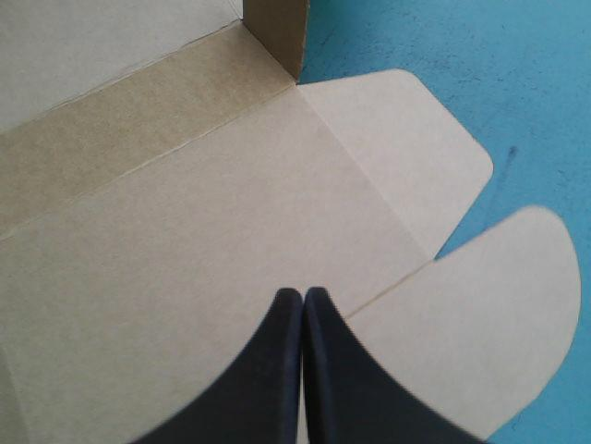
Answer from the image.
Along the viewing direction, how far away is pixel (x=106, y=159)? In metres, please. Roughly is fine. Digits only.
0.36

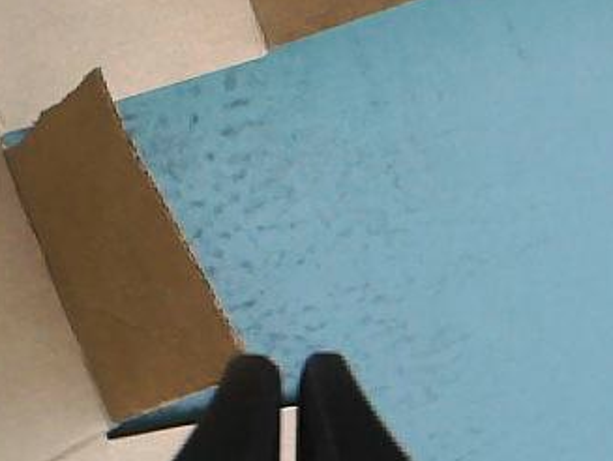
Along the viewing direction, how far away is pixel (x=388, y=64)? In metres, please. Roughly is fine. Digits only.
0.38

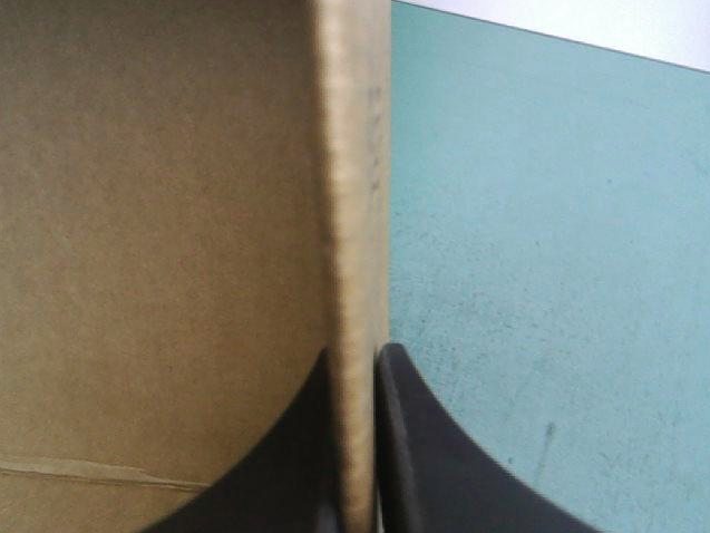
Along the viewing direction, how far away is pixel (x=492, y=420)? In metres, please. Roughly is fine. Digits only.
0.42

